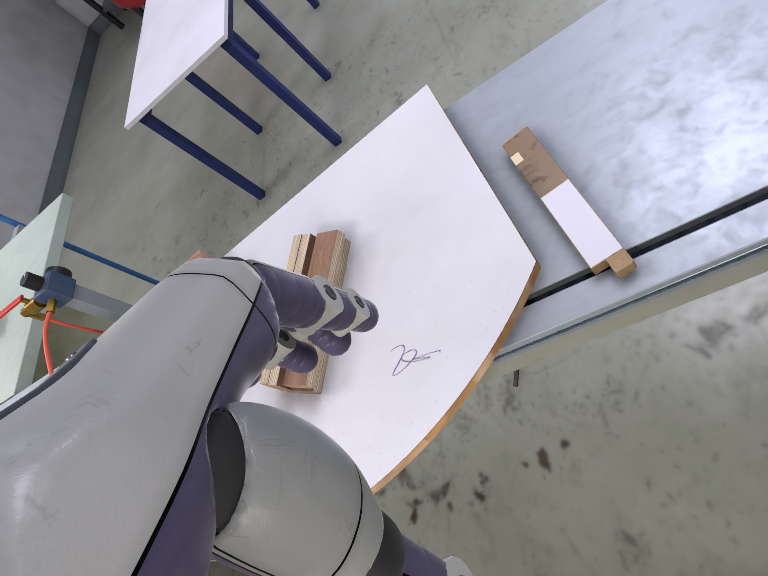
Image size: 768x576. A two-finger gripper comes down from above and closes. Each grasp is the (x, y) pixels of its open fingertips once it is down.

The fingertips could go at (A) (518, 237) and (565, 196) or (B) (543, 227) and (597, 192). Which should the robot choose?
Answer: B

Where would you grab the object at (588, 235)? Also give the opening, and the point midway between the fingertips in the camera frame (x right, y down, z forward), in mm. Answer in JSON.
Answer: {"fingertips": [[541, 216], [585, 185]], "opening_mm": 62, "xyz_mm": [219, -106, 643]}

